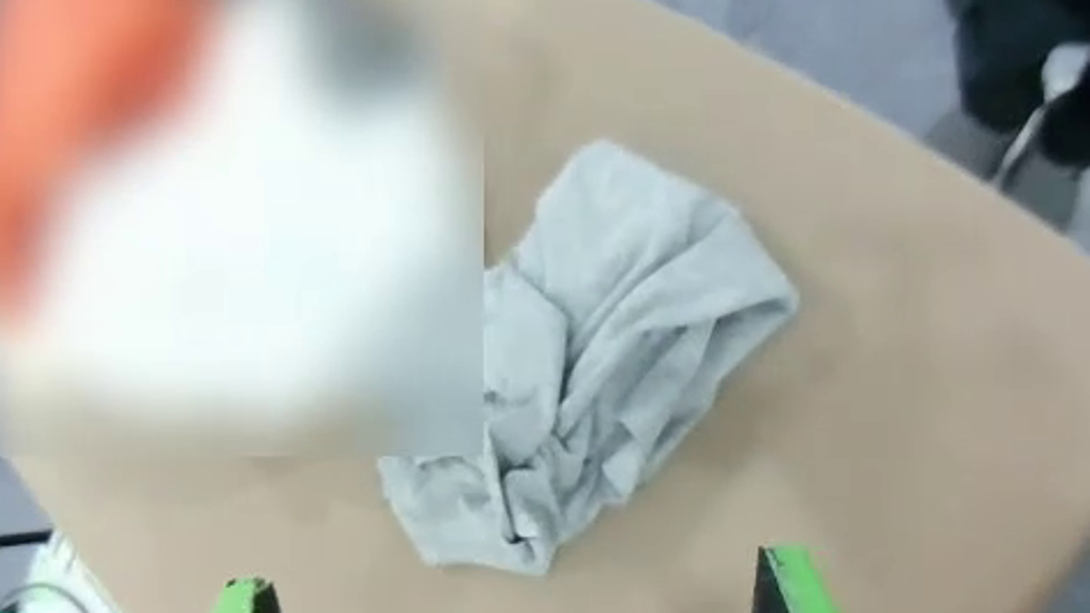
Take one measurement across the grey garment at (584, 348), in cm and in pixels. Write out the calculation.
Physical size: about 26.6 cm
Edges: (415, 543), (715, 199)
Size in pixels = sqrt((715 - 415)^2 + (543 - 199)^2) = 456 px
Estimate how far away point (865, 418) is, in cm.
42.5
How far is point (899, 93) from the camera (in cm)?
122.7
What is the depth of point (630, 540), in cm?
46.9
